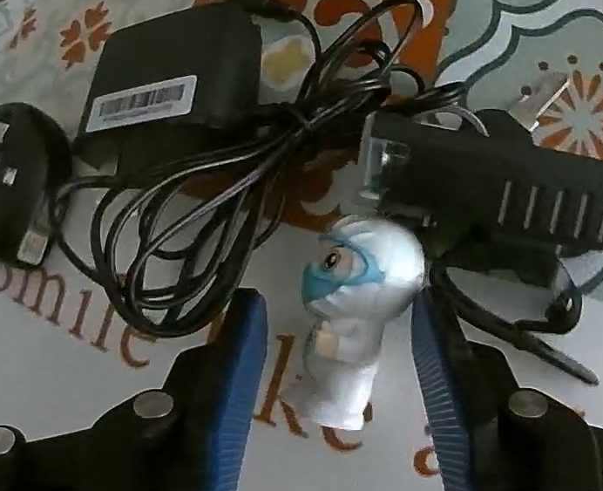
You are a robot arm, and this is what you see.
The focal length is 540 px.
### Verify: the surface at column 400, row 444 has smaller depth from the camera than the surface at column 24, row 460.
no

### Can you measure the surface at column 270, row 366 to the surface at column 580, row 101? (in centimeters)
12cm

### depth of the surface at column 580, row 101
(in centimeters)
14cm

### Tell me the distance from the camera to the surface at column 4, row 201. (in centimeters)
15cm

